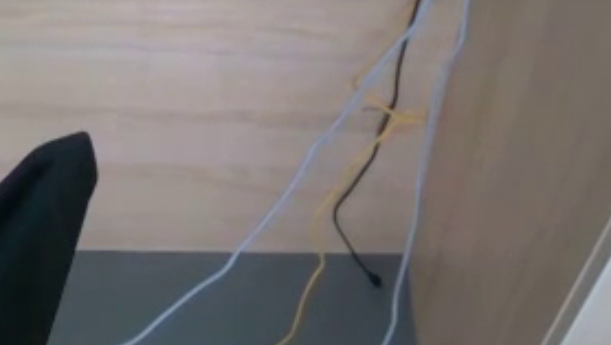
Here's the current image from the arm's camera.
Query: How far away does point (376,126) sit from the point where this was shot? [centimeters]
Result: ~103.9cm
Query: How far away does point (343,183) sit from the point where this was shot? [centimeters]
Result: ~112.0cm
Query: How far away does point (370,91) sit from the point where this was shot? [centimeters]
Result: ~99.2cm
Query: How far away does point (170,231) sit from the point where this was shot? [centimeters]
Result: ~119.7cm
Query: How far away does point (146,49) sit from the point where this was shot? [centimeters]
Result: ~95.2cm
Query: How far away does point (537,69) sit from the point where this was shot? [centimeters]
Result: ~65.9cm
